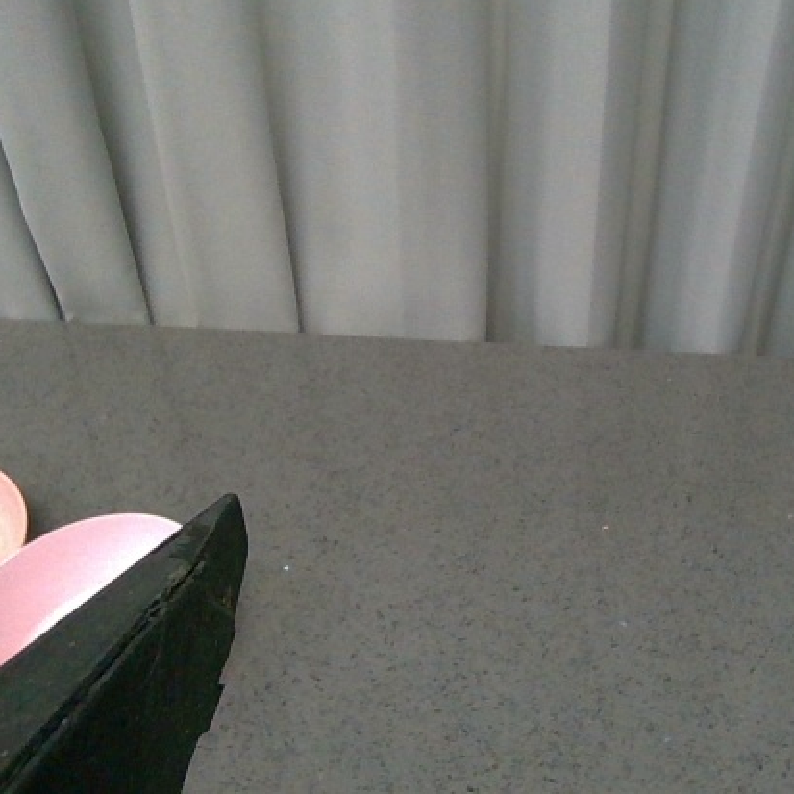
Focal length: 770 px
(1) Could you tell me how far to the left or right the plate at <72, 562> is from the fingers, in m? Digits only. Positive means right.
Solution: -0.24
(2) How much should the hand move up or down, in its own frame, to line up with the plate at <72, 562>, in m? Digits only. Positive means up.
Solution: -0.25
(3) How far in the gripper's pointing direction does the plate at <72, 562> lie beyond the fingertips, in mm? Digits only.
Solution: 232
